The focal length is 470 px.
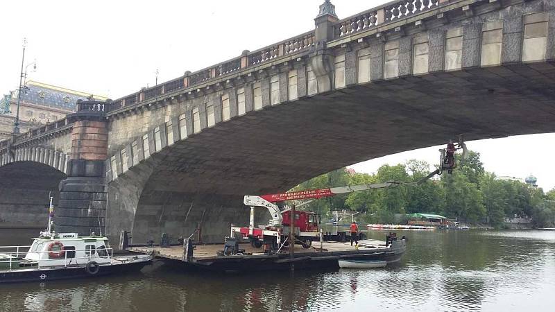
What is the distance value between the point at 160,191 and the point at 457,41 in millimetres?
23186

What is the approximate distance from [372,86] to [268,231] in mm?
12879

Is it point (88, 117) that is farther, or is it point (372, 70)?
point (88, 117)

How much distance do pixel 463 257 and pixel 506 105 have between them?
2317 centimetres

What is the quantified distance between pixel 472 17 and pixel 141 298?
16.7m

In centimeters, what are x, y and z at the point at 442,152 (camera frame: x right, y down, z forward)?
(851, -16, 2438)

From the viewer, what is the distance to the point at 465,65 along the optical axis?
15391mm

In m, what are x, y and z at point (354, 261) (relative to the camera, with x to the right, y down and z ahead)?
(4.91, 6.73, 30.36)

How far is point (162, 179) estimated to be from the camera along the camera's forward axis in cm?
3219

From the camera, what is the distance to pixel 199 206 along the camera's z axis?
123ft

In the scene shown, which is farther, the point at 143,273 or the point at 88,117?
the point at 88,117

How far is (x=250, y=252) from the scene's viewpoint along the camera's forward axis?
94.3ft

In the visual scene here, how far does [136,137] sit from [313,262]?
13925mm

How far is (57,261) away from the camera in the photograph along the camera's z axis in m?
23.2

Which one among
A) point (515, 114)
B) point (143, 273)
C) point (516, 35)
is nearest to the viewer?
point (516, 35)

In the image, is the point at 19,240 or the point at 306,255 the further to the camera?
the point at 19,240

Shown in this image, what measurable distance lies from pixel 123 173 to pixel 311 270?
13.7 metres

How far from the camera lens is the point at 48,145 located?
3878 cm

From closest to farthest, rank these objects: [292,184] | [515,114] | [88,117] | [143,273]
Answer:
[515,114] → [143,273] → [88,117] → [292,184]

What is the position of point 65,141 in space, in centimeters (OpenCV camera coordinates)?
(-1612, -108, 3606)

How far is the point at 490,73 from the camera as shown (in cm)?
1591

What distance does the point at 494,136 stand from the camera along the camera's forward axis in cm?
2777

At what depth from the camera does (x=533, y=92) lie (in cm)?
1789
